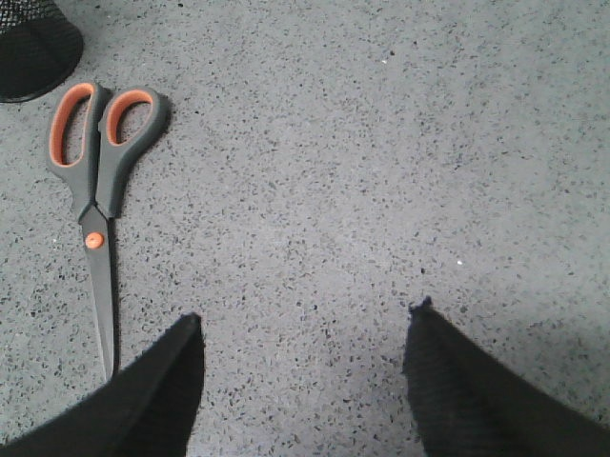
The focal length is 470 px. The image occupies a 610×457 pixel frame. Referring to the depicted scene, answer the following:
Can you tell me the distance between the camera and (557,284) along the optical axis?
0.761 ft

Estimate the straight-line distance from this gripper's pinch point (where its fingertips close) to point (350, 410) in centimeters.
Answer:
12.0

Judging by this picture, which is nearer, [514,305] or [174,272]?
[514,305]

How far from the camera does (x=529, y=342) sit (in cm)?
22.2

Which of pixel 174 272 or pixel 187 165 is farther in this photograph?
pixel 187 165

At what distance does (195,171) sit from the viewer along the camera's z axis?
292 mm

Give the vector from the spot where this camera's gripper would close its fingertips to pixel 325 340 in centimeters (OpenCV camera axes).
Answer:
(0.8, 3.0, 11.8)

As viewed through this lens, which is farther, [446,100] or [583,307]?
[446,100]

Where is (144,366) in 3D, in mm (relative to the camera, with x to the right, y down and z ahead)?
(-30, 27, 87)

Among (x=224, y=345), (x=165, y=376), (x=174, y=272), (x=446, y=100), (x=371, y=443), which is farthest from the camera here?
(x=446, y=100)

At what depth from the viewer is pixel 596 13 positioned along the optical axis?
0.303 m

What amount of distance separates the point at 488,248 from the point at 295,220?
0.105 m

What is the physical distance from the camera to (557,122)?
271 millimetres

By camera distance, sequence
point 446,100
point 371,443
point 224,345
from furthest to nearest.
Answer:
point 446,100, point 224,345, point 371,443

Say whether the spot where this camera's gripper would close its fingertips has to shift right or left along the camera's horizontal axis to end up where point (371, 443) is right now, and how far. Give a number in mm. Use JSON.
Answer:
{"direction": "right", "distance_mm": 28}

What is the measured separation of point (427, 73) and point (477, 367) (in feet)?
0.823

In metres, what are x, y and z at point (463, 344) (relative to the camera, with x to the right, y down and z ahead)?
(0.031, 0.025, 0.094)

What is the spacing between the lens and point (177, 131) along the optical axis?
0.309 metres

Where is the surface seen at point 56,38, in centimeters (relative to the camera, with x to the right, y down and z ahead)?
(-18.0, -12.9, 33.7)

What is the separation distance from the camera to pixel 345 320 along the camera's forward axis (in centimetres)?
23.8

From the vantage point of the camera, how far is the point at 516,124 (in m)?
0.274

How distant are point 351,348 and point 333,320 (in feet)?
0.055

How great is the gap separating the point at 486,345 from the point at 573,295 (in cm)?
4.9

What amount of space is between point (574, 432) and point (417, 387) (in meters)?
0.045

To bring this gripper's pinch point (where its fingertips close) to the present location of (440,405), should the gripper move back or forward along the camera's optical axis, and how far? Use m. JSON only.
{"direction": "back", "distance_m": 0.025}

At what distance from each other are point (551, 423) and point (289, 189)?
0.720 ft

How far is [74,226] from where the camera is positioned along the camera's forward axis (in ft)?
0.944
